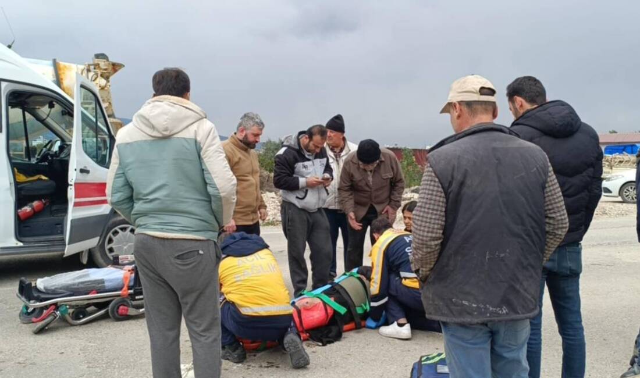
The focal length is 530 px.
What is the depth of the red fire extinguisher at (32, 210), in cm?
687.5
